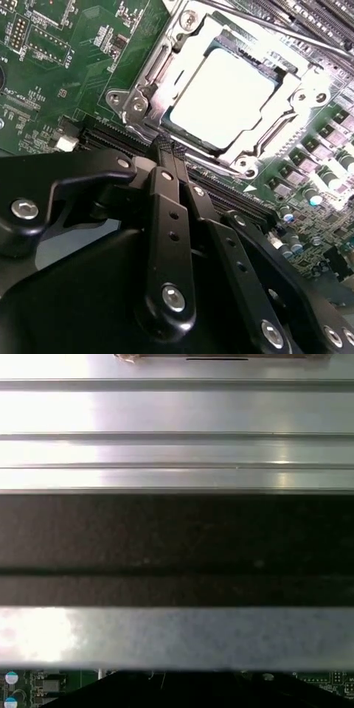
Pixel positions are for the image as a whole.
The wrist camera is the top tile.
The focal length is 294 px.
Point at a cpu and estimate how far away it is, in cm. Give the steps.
Position in the image: (224, 91)
Edge pixels: (199, 138), (248, 64)
Apparent span = sqrt((248 - 199)^2 + (138 - 64)^2) = 89 px
Real span: about 4.3 cm
Depth = focal length * real span / apparent span = 294 * 4.3 / 89 = 14.2 cm
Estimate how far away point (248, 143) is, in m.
0.163
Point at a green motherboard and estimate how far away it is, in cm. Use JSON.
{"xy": [55, 52], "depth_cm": 14.4}
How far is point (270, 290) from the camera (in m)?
0.096
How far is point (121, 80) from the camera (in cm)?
15.1
